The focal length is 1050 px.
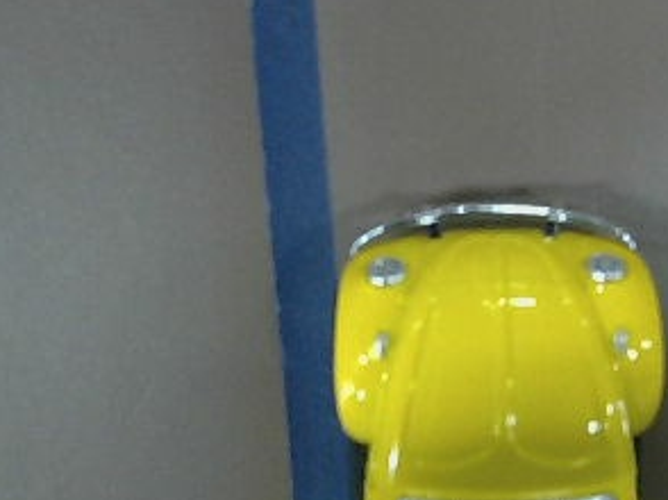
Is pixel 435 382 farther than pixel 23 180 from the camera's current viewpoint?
No

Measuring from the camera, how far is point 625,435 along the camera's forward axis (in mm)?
140

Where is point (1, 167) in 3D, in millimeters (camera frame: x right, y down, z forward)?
(-54, -14, 178)

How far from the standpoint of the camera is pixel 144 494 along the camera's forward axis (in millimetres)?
184

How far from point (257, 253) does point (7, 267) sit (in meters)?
0.042

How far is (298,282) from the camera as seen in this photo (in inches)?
6.92

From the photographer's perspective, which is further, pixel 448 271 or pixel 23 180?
pixel 23 180

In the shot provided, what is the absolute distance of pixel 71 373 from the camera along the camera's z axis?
0.182m

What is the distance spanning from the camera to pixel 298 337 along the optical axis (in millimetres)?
177

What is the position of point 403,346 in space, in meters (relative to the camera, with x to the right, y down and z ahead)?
(0.010, 0.013, 0.145)

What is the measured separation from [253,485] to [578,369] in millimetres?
68

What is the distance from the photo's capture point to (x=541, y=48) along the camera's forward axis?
0.166 metres

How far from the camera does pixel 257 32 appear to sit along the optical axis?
6.69 inches

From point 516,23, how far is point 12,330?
0.321 ft

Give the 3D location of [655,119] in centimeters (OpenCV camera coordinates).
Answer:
(5.2, -2.1, 16.6)

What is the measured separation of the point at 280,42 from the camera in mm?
170

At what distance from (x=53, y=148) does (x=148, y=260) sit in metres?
0.024

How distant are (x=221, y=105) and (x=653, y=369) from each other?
0.080 m

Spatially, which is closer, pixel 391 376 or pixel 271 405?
pixel 391 376

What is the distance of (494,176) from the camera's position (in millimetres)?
170

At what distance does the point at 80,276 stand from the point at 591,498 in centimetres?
9.2
